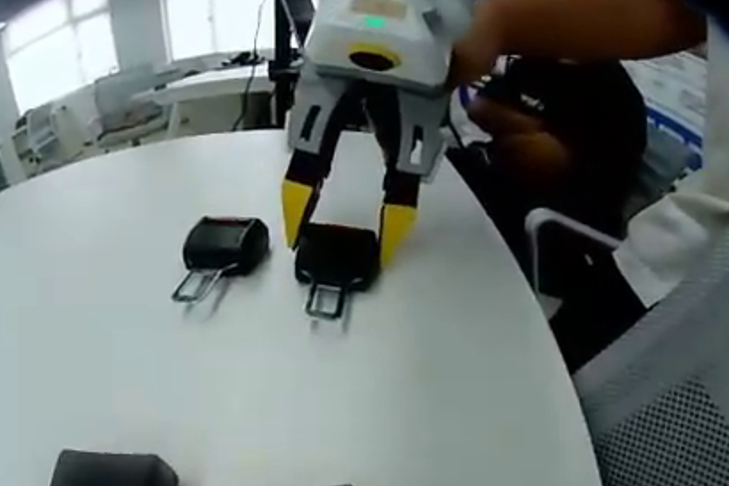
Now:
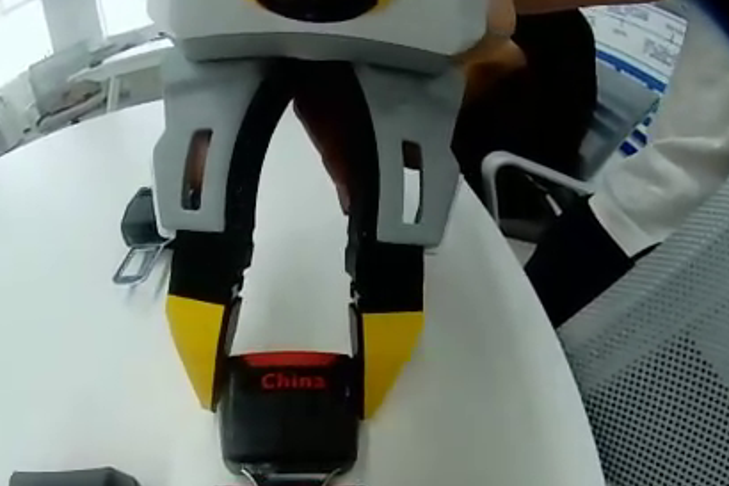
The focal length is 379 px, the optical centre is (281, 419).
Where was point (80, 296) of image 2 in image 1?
[137, 309]
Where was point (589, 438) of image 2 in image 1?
[599, 479]
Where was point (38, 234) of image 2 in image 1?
[99, 247]
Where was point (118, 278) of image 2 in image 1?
[176, 296]
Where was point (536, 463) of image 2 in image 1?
out of view
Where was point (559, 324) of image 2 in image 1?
[575, 367]
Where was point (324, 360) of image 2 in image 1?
moved
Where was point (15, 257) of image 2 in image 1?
[75, 265]
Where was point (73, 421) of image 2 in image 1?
[121, 418]
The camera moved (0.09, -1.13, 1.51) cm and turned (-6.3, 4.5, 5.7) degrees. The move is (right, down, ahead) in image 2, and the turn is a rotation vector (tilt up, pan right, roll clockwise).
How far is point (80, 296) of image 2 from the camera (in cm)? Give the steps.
Same point in image 1: (137, 309)
Lens distortion: too large to triangulate
Depth: about 18.9 cm
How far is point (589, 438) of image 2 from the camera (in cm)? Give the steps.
Same point in image 1: (599, 479)
Lens distortion: too large to triangulate
Depth: about 14.6 cm
